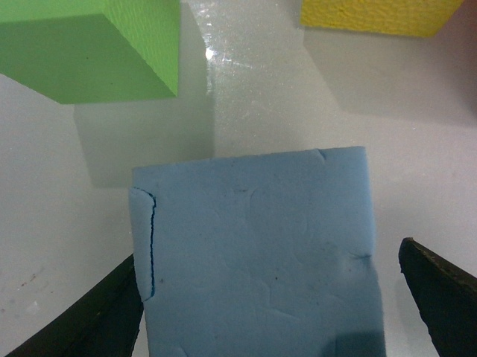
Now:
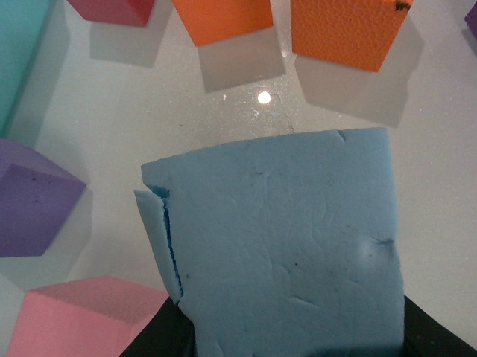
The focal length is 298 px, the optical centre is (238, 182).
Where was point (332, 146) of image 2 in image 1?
moved
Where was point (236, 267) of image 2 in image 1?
moved
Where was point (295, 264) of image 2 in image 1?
moved
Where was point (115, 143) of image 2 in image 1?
out of view
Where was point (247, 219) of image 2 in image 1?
moved
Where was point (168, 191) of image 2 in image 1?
moved
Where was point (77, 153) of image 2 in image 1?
out of view
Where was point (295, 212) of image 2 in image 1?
moved
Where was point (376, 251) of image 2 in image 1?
moved
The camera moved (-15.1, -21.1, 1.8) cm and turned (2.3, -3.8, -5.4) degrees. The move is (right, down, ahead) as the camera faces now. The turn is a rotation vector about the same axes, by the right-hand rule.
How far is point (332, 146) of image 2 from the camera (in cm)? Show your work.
In image 1: it moved, so can't triangulate
Depth ≈ 6.8 cm
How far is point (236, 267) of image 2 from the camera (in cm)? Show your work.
In image 1: it moved, so can't triangulate
Depth ≈ 6.7 cm
